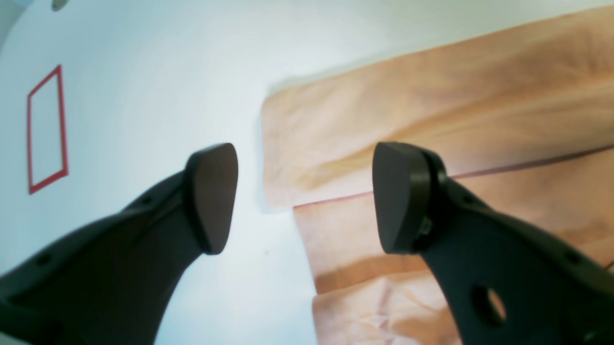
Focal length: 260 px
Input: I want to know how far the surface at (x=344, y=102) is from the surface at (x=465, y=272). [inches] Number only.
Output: 6.2
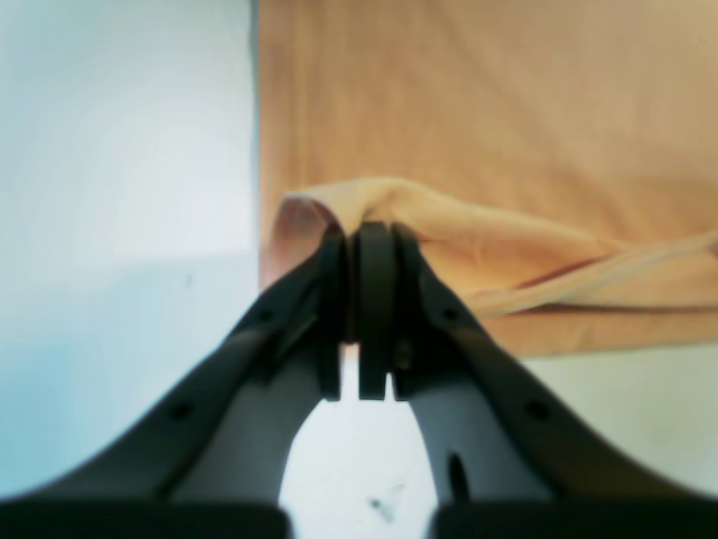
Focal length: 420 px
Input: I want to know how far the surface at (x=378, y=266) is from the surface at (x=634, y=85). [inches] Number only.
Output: 8.1
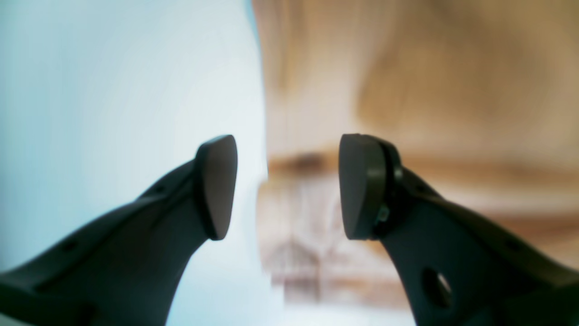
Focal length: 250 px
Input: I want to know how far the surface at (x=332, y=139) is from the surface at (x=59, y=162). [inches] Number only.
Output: 10.7
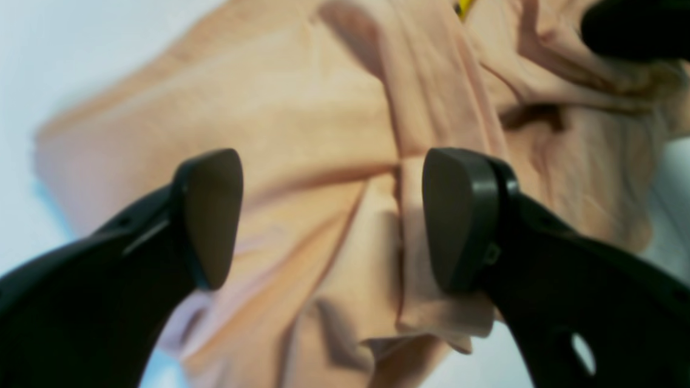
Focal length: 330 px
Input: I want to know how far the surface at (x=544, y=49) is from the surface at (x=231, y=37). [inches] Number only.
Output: 6.8
